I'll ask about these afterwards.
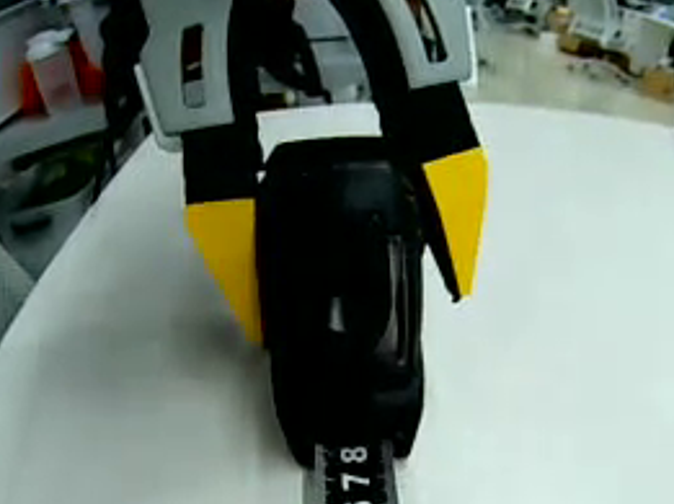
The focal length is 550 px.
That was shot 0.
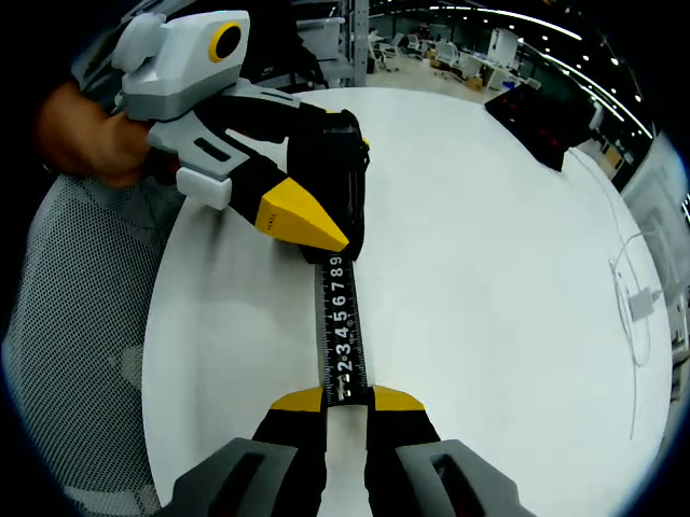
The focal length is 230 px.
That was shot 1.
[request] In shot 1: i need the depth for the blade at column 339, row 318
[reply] 11.8 cm.
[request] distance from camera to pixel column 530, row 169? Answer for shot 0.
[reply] 34.6 cm.
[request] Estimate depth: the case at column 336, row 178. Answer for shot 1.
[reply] 12.5 cm.
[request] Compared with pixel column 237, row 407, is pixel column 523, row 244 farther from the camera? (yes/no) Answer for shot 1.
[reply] Yes.
